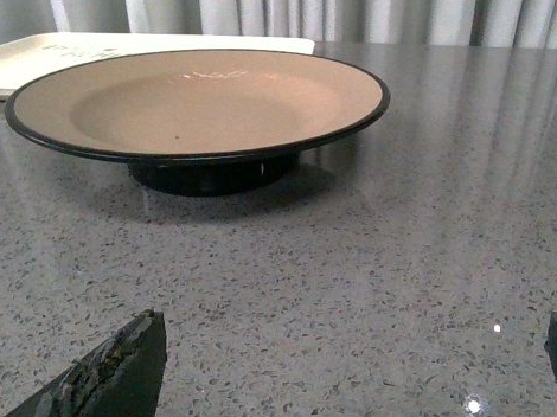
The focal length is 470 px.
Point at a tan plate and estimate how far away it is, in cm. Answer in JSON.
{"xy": [185, 107], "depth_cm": 34.1}
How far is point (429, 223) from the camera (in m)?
0.25
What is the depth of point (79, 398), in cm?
7.1
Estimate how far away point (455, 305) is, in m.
0.19
